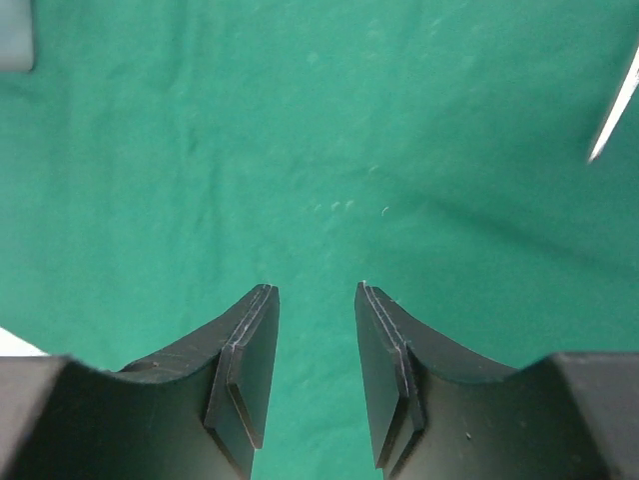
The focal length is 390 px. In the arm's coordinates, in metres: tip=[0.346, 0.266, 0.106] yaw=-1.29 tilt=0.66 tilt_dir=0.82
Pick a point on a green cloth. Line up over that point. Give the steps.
Green cloth: at (201, 150)
Spot straight below the gripper: (370, 224)
Gap right in the picture ~ -0.116 m
Gap up in the picture ~ 0.038 m
Picture right, in the arm's axes = (cos(yaw), sin(yaw)) = (cos(-1.29), sin(-1.29)) = (0.277, -0.961)
Picture up, in the arm's axes = (-sin(yaw), cos(yaw)) = (0.961, 0.277)
Move = gap right * picture right + gap up * picture up = -0.116 * (0.277, -0.961) + 0.038 * (0.961, 0.277) = (0.004, 0.122) m
Goal = tip + move = (0.346, 0.266) + (0.004, 0.122) = (0.350, 0.388) m
Length of the move = sqrt(0.004**2 + 0.122**2) = 0.122 m
Lined up to begin with (within 0.02 m)? 0.122 >= 0.02, so no
